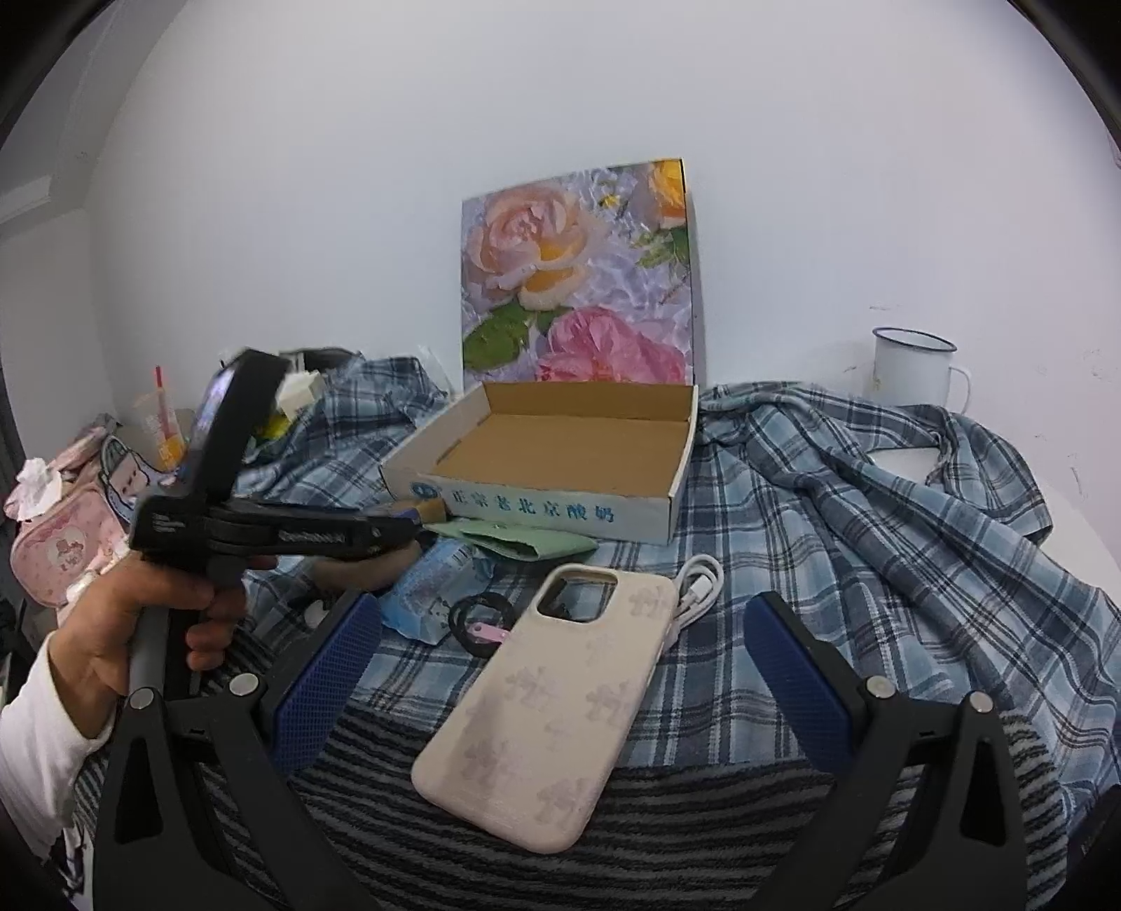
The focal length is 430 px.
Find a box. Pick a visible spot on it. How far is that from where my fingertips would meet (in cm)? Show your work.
Where the fingertips would meet: pixel (561, 586), depth ≈ 12.9 cm
Box: pixel (561, 501), depth ≈ 28.5 cm
Ahead = object depth - fingertip depth = 28.5 - 12.9 = 15.6 cm
Right of the fingertips ≈ 0.1 cm
Down from the fingertips ≈ -1.5 cm
Distance = √(ahead² + right² + down²) = √(15.6² + 0.1² + (-1.5)²) = 15.7 cm
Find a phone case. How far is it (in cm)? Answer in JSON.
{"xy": [547, 708], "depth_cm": 15.3}
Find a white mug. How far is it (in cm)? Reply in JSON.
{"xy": [911, 378], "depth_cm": 32.4}
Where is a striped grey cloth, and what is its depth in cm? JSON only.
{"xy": [631, 827], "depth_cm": 11.2}
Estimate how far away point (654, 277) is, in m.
0.43
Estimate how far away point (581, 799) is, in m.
0.12
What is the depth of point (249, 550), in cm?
15.6
